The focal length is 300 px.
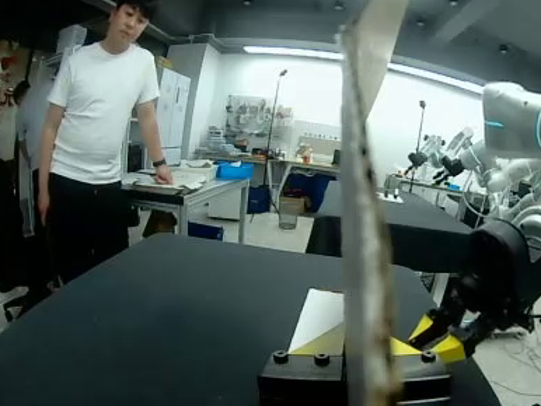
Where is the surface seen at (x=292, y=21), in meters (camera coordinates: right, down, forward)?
(0.145, -2.807, 3.972)

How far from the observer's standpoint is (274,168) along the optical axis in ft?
14.753

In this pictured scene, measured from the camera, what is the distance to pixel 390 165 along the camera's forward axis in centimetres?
436.3

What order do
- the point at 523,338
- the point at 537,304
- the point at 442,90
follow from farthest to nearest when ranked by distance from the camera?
the point at 442,90
the point at 537,304
the point at 523,338

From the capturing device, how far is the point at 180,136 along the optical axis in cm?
421.5

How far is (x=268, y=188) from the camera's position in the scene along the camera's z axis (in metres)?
4.257

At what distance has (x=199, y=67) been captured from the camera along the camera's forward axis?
408.0 centimetres

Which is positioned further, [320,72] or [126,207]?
[320,72]

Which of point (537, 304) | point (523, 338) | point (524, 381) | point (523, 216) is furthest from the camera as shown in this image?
point (537, 304)

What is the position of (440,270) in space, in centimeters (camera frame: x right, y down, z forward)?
(69.7, 28.4, 105.4)

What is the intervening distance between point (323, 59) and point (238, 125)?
1.739m

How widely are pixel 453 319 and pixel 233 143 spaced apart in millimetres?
4747

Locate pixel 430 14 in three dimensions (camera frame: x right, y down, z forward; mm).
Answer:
(2063, -2829, 3173)

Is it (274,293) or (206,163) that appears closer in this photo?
(274,293)

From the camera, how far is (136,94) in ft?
3.853

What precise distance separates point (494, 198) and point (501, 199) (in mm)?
75

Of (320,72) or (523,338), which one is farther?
(320,72)

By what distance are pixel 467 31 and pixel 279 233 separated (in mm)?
4105

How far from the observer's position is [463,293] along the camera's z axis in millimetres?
267

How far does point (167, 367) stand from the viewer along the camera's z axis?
308 millimetres

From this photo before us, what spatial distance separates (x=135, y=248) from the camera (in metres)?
0.662

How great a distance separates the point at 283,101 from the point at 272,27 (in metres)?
1.258

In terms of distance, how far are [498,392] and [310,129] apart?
423.3 centimetres
